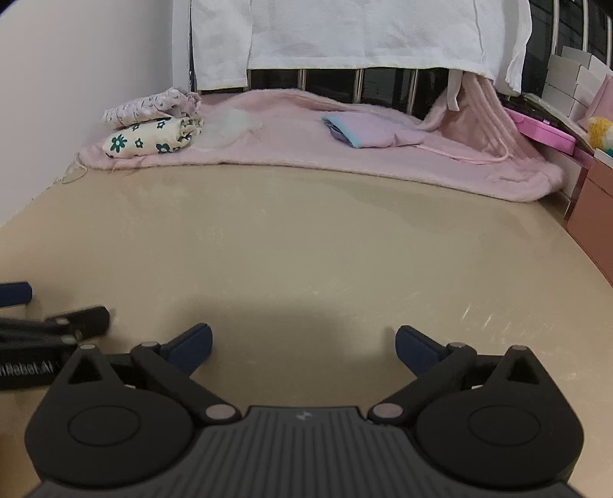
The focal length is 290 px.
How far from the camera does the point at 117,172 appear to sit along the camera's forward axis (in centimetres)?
36.0

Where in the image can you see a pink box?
[540, 131]

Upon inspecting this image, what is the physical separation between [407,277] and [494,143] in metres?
0.45

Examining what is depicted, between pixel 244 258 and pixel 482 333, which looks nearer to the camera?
pixel 482 333

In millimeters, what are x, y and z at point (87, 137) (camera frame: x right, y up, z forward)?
(-436, 248, 407)

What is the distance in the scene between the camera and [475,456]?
0.125ft

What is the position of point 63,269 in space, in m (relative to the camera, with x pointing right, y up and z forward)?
(-0.220, -0.007, 0.191)

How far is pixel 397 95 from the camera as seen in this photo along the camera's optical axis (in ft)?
1.90

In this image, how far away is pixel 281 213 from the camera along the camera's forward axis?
272mm

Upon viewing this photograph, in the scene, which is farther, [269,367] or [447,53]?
[447,53]

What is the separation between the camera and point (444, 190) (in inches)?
13.78

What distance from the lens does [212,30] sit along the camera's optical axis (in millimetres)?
430

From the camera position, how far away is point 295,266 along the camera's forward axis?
211 mm

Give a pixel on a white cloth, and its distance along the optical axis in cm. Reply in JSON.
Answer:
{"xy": [364, 34], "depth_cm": 43.9}

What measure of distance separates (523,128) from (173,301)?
1.986 ft

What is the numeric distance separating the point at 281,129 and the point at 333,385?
0.42m

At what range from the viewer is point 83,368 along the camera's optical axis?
63mm

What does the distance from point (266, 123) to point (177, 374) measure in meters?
0.45

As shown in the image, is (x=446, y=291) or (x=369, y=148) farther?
(x=369, y=148)
